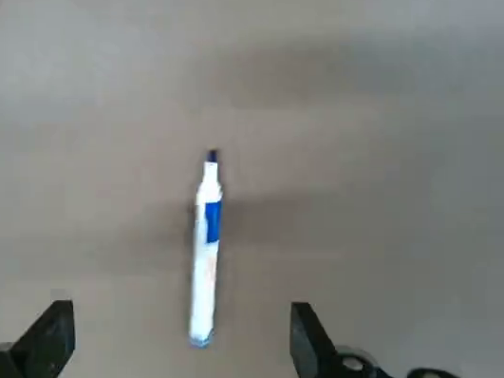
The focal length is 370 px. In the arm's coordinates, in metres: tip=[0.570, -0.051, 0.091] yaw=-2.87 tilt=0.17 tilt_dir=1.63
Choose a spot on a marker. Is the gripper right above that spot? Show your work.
Marker: pixel (205, 249)
Going straight down, the gripper lands at: (197, 228)
Gap right in the image ≈ 0.004 m
Gap up in the image ≈ -0.014 m
Image right, in the arm's axes = (cos(yaw), sin(yaw)) = (cos(-2.87), sin(-2.87)) = (-0.963, -0.268)
Image up, in the arm's axes = (-sin(yaw), cos(yaw)) = (0.268, -0.963)
Move = gap right × image right + gap up × image up = 0.004 × (-0.963, -0.268) + (-0.014) × (0.268, -0.963) = (-0.008, 0.012) m
New position = tip + move = (0.570, -0.051) + (-0.008, 0.012) = (0.562, -0.039) m
Length of the move = √((-0.008)² + 0.012²) = 0.014 m
Lined up (within 0.02 m)? 0.014 < 0.02, so yes
